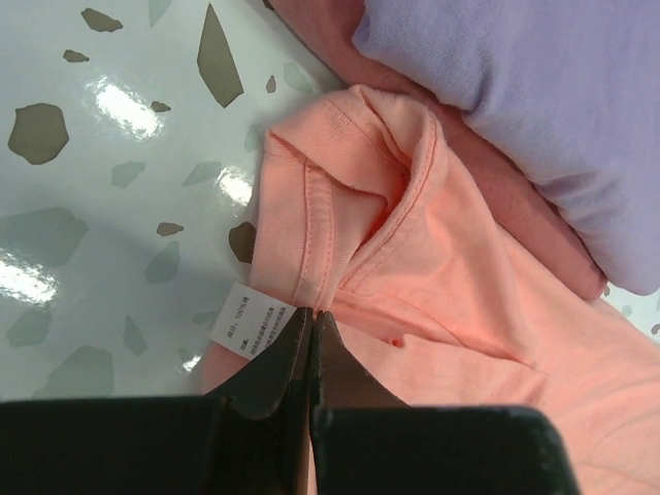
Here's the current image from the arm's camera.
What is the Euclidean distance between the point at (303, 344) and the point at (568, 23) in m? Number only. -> 0.142
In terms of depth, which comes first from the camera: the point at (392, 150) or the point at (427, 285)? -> point at (392, 150)
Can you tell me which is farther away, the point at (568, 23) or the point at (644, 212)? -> point at (644, 212)
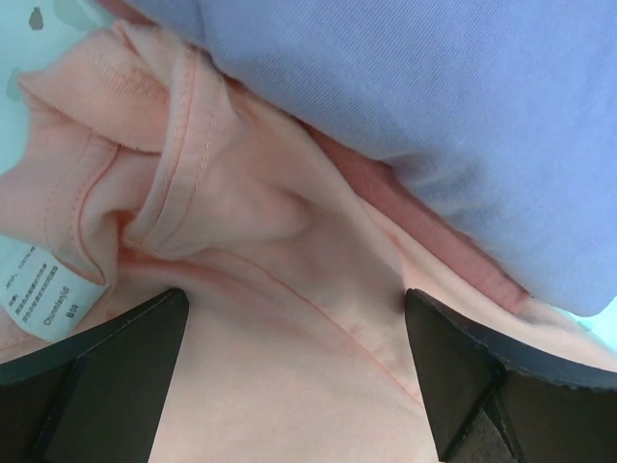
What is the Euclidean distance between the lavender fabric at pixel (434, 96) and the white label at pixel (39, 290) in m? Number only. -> 0.130
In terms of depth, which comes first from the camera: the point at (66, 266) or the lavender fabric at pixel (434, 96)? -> lavender fabric at pixel (434, 96)
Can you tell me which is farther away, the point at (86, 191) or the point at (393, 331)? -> point at (393, 331)
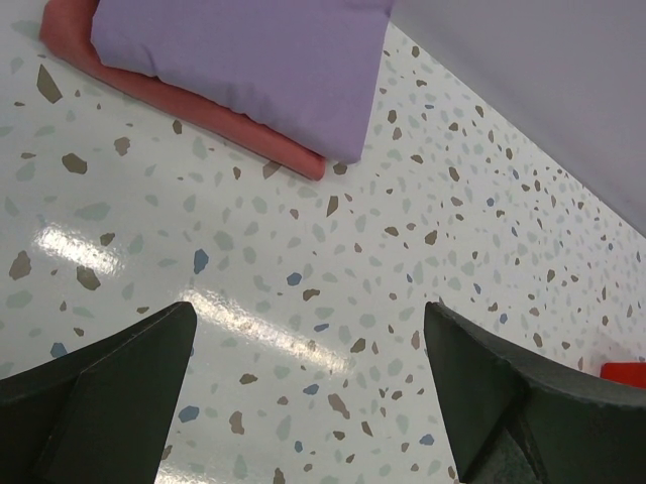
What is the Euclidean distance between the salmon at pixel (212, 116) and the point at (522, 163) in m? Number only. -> 0.465
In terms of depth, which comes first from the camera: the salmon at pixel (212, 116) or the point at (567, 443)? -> point at (567, 443)
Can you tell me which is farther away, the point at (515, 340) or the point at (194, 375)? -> point at (515, 340)
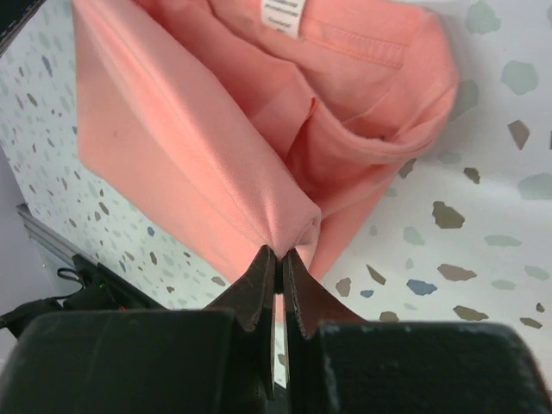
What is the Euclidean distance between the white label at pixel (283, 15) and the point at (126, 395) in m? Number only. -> 0.202
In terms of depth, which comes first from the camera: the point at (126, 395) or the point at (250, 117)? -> point at (126, 395)
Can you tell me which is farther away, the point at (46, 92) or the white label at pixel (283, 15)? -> point at (46, 92)
